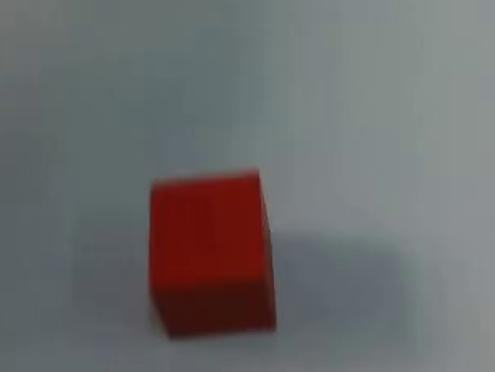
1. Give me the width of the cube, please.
Side to side, the width of the cube is about 5.1 centimeters.
